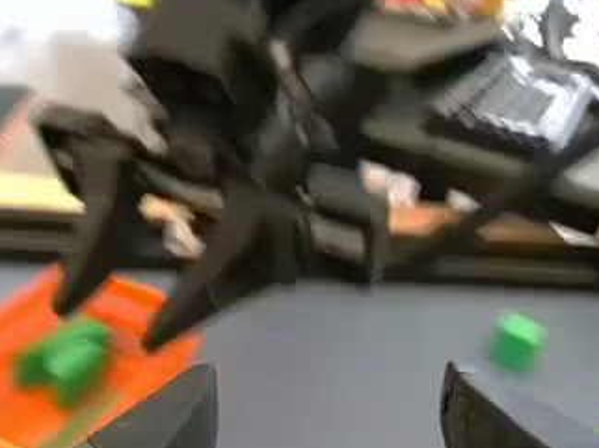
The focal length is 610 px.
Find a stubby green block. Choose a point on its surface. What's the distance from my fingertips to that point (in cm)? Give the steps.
Where the fingertips would meet: pixel (327, 401), depth ≈ 11.0 cm
Stubby green block: pixel (519, 335), depth ≈ 45.8 cm
Ahead = object depth − fingertip depth = 45.8 − 11.0 = 34.8 cm
Right of the fingertips ≈ 17.9 cm
Down from the fingertips ≈ 1.1 cm
Straight-line distance = √(ahead² + right² + down²) = √(34.8² + 17.9² + 1.1²) = 39.1 cm
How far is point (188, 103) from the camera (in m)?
0.27
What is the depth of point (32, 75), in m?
3.66
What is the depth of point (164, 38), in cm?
24.0
